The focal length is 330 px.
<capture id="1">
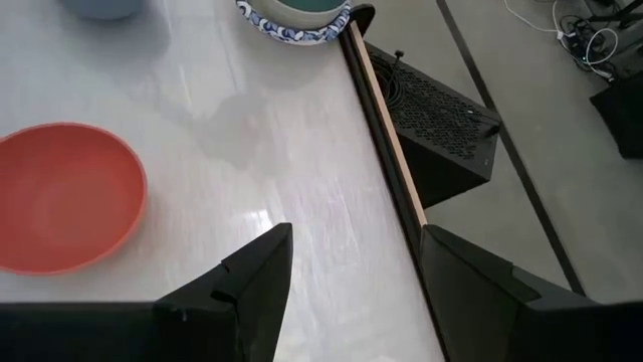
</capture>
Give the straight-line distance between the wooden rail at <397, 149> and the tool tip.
408 mm.
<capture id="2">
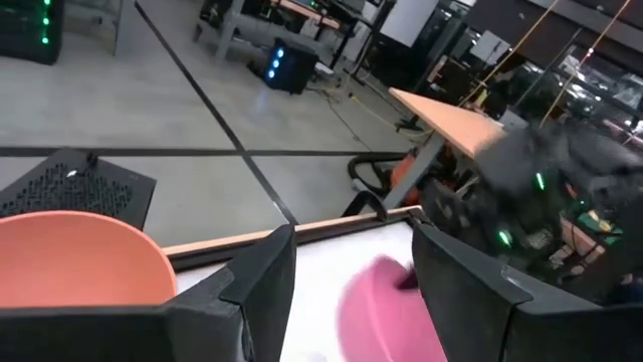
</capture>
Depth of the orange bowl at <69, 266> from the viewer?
255 mm.
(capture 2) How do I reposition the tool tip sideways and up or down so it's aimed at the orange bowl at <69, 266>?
212 mm to the left, then 92 mm down.
